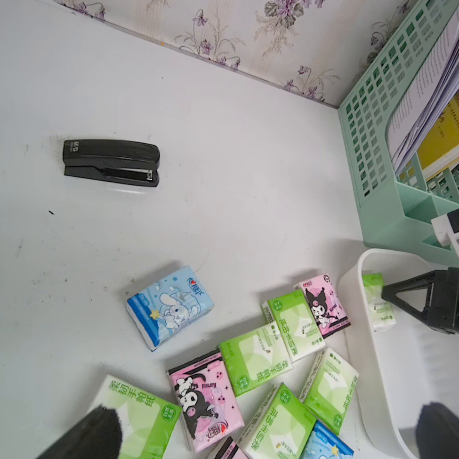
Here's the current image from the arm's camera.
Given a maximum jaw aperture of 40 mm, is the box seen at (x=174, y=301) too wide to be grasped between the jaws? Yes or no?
Yes
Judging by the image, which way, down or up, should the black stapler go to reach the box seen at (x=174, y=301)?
Down
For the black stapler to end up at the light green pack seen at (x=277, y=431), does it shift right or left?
Right
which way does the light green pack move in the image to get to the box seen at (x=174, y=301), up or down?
Up
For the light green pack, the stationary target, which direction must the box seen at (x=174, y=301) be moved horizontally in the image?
Right
